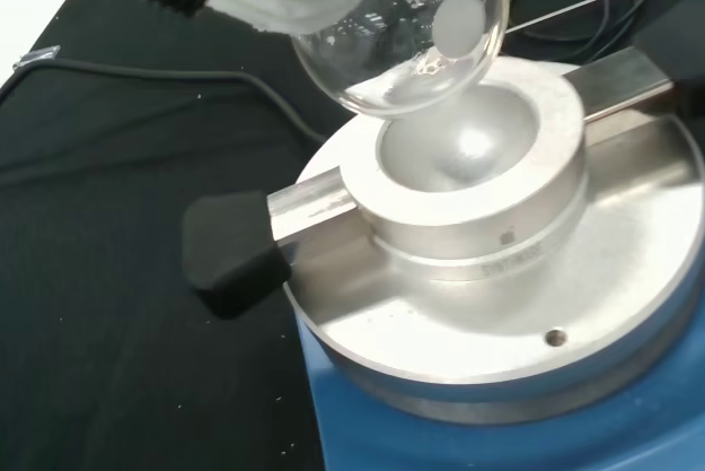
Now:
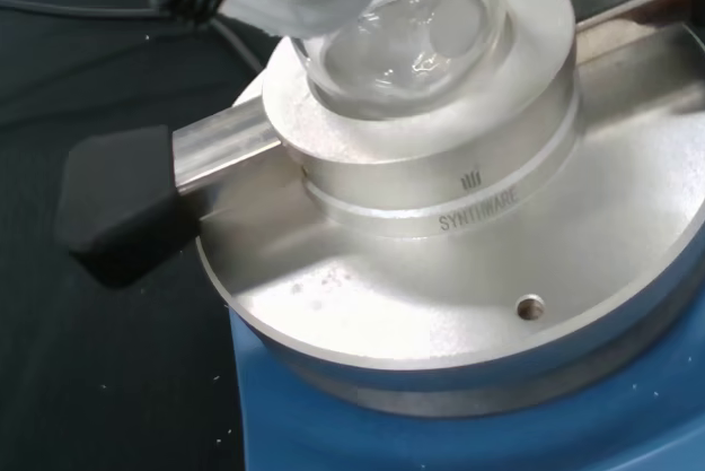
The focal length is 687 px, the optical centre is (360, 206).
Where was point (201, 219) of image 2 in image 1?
[291, 265]
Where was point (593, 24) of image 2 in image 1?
[598, 117]
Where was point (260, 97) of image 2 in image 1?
[337, 169]
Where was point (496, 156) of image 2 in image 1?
[527, 219]
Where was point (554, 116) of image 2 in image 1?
[570, 188]
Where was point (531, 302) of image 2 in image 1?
[556, 332]
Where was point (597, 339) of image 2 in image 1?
[606, 361]
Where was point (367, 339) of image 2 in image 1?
[428, 360]
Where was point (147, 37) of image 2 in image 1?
[198, 96]
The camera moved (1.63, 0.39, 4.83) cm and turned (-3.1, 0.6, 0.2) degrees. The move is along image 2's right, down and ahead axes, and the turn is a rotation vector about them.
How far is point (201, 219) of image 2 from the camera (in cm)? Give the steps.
In image 1: (291, 265)
Lens distortion: small
Without the rotation = (291, 265) rotated by (3.1, -0.6, -0.2) degrees = (284, 228)
Disparity in x = 284 - 201 = 83 px
Pixels from centre = 284 - 360 = -76 px
Depth = (focal length × move right - pixels from centre × move ahead) / disparity = (687 × 1.63 - (-76) × 4.83) / 83 = (1119.81 - (-367.08)) / 83 = 1486.89 / 83 = 17.9 cm
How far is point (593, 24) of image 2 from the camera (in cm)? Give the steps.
In image 1: (598, 117)
Lens distortion: small
Without the rotation = (598, 117) rotated by (3.1, -0.6, -0.2) degrees = (592, 78)
Disparity in y = 78 - 24 = 54 px
Pixels from centre = 78 - 206 = -128 px
Depth = (focal length × move down - pixels from centre × move ahead) / disparity = (687 × 0.39 - (-128) × 4.83) / 54 = (267.93 - (-618.24)) / 54 = 886.17 / 54 = 16.4 cm
